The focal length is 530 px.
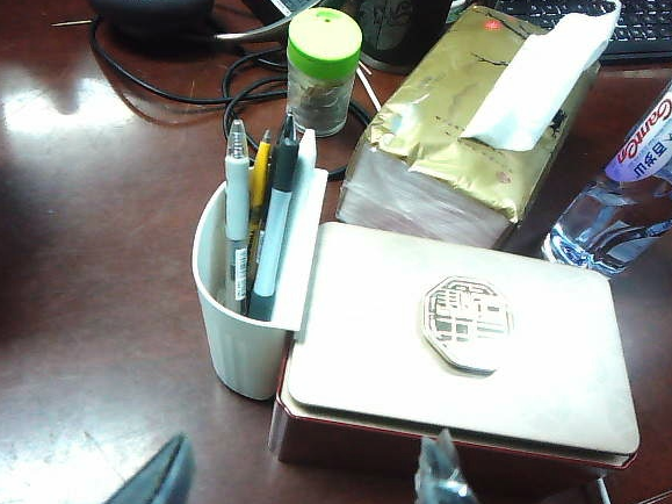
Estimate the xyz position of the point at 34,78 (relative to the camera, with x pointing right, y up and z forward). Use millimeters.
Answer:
(-228, 132, 407)

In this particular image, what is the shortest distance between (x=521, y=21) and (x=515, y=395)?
0.288 metres

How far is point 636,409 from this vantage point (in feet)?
1.078

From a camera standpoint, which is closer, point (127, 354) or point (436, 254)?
point (436, 254)

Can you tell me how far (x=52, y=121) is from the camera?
0.387 metres

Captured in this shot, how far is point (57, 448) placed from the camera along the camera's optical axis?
0.274m

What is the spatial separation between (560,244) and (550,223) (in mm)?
40

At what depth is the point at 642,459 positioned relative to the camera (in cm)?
31.2

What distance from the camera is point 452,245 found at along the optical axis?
0.867ft

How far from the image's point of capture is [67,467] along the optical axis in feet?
0.886

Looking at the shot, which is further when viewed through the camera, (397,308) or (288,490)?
(288,490)

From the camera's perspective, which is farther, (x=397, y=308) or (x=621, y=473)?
(x=621, y=473)

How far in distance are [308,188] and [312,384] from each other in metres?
0.095

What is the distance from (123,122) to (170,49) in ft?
0.301

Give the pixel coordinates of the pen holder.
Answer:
[248,316]

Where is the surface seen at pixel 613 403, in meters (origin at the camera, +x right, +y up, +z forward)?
(0.122, -0.066, 0.230)

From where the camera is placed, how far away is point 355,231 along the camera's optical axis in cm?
26.1

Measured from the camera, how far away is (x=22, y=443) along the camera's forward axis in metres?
0.273
